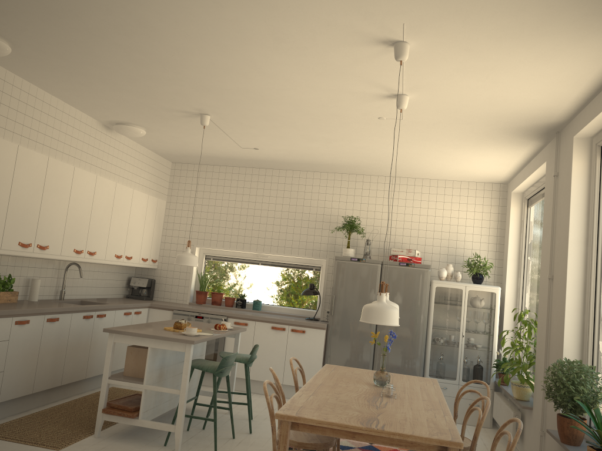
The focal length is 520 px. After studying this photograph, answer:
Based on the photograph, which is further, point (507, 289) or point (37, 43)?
point (507, 289)

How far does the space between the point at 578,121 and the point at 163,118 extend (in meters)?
3.78

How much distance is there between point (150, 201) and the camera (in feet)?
22.8

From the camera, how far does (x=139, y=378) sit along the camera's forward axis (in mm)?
4300

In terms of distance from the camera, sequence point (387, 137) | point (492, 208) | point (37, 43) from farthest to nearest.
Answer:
1. point (492, 208)
2. point (387, 137)
3. point (37, 43)

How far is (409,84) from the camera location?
3.77 m

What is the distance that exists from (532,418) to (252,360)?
253 cm

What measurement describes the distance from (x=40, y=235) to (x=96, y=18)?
2465 mm

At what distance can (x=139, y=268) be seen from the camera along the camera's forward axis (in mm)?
7362

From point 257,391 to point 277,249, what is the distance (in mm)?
1846

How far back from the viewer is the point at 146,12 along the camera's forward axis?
10.2 feet

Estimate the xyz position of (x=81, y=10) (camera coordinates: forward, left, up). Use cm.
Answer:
(316, 133, 128)

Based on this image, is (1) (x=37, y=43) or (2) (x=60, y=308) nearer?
(1) (x=37, y=43)

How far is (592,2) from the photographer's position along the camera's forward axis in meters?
2.53

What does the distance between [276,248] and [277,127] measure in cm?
227

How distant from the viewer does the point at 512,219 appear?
6.28 meters

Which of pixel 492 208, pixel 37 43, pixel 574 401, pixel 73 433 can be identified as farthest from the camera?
pixel 492 208

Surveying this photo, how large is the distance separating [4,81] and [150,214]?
9.41 ft

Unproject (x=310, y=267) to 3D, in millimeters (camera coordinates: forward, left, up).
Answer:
(7088, -132, -624)

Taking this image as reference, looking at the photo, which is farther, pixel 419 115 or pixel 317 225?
pixel 317 225

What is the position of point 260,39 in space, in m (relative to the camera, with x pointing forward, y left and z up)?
(3.29, 0.26, 1.15)

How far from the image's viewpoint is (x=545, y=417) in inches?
164

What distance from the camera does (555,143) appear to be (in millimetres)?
4562
